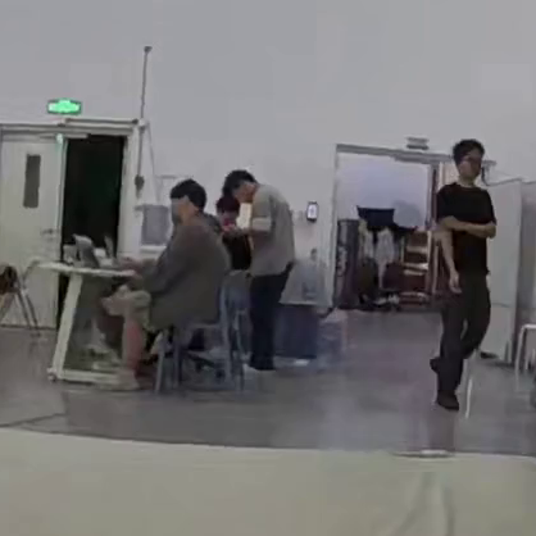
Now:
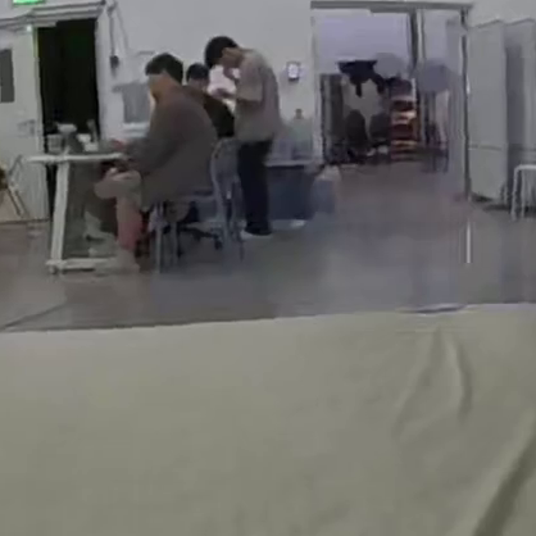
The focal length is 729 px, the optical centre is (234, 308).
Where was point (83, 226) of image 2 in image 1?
[88, 339]
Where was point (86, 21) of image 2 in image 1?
[116, 138]
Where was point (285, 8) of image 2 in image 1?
[310, 148]
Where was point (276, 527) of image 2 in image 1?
out of view
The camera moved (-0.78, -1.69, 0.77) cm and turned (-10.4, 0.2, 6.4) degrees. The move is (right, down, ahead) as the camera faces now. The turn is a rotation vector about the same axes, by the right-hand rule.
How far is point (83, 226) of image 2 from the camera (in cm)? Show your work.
Same point in image 1: (88, 339)
Lens distortion: small
Corrected for the turn = (88, 339) rotated by (10.4, -0.2, -6.4) degrees = (81, 223)
Shift in y = 223 - 226 = -3 px, too small to triangulate
Depth by eye: about 492.4 cm
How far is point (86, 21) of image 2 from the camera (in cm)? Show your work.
Same point in image 1: (116, 138)
Lens distortion: too large to triangulate
Depth by eye: about 676.6 cm
